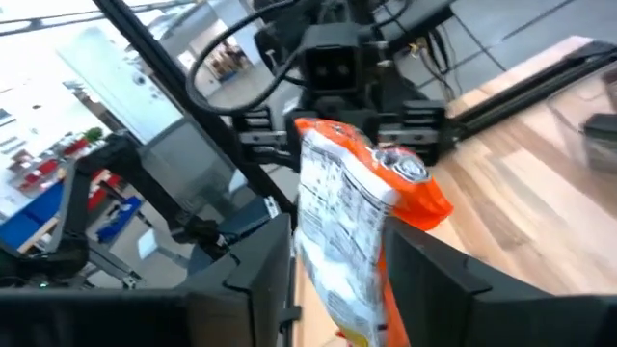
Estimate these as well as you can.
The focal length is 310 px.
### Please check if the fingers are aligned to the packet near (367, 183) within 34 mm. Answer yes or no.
yes

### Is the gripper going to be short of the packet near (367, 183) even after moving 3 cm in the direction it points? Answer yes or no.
no

